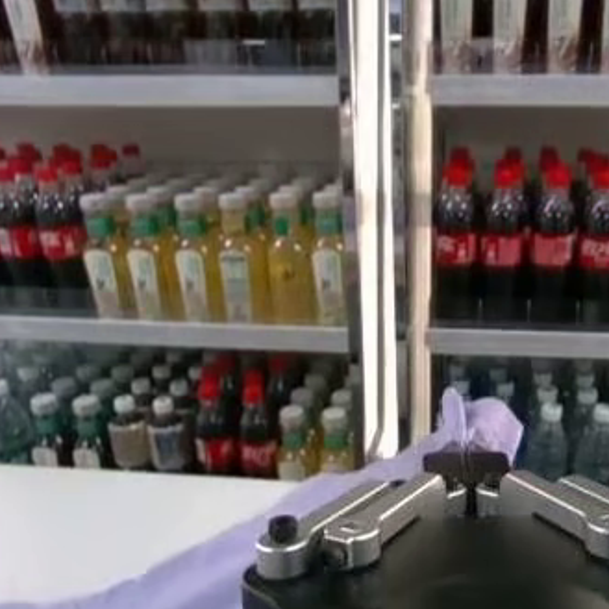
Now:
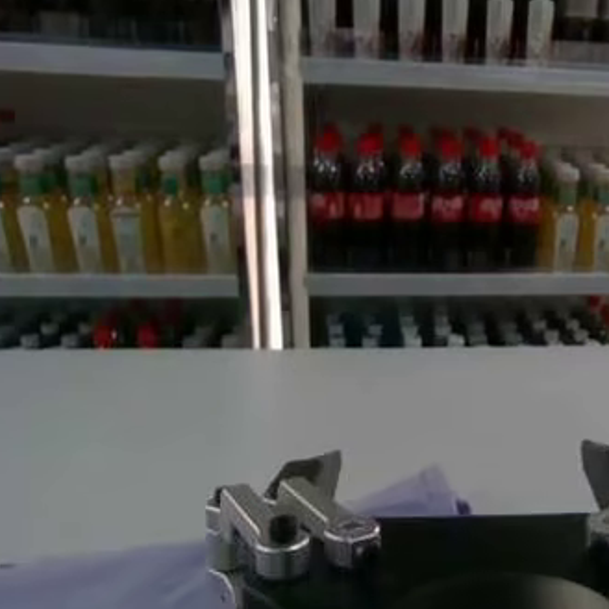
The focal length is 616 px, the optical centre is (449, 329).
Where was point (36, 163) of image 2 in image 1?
[147, 203]
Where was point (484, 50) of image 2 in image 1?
out of view
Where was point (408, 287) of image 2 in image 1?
[548, 347]
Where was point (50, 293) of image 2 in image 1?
[156, 341]
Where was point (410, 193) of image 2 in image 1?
[554, 233]
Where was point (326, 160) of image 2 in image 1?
[456, 194]
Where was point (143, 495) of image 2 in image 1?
out of view
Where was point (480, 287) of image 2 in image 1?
out of view
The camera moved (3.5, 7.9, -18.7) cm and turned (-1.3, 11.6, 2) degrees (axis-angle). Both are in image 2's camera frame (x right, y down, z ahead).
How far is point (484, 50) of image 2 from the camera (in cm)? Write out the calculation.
Match in image 1: out of view, so can't triangulate
Depth: about 106.2 cm
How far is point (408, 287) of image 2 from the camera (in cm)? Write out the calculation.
Match in image 1: (548, 347)
Lens distortion: small
Without the rotation = (548, 347) rotated by (1.3, -11.6, -2) degrees = (423, 332)
Shift in y = 332 - 287 = 45 px
Pixels from centre = 332 - 329 = 3 px
Depth = (focal length * move down - pixels from centre * move ahead) / shift = (616 * 7.9 - 3 * (-18.7)) / 45 = (4866.4 - (-56.1)) / 45 = 4922.5 / 45 = 109.4 cm
